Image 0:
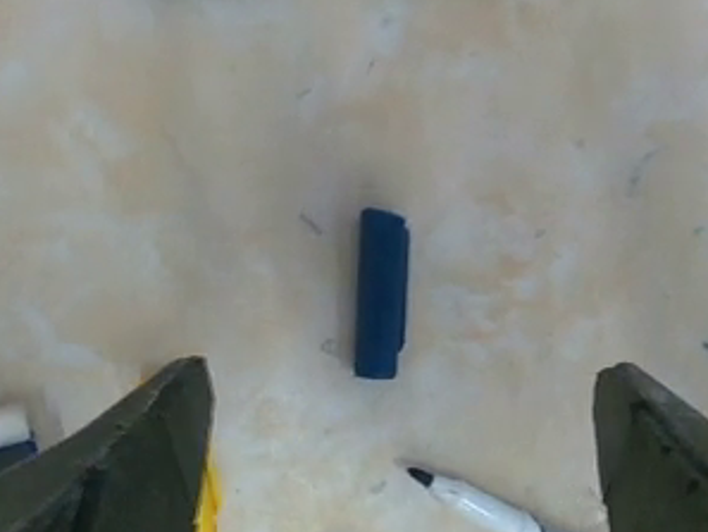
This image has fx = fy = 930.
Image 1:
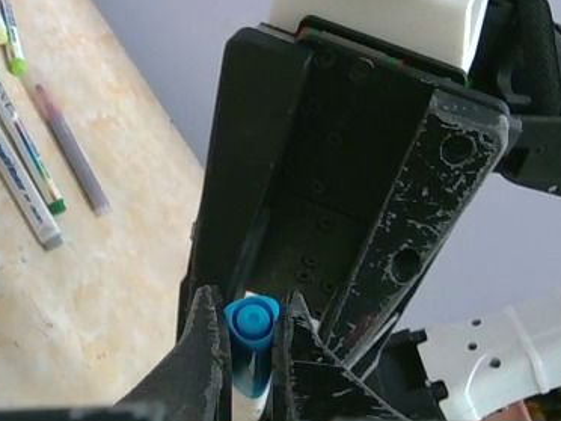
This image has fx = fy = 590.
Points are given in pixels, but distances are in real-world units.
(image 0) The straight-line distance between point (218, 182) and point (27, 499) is 0.138m.
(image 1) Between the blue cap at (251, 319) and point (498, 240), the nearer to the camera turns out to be the blue cap at (251, 319).
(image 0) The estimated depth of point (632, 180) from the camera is 0.269m.
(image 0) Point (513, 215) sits 0.255m from the camera.
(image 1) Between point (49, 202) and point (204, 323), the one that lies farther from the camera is point (49, 202).
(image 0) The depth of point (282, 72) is 0.230m.
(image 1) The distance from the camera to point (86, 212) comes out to 0.415m.
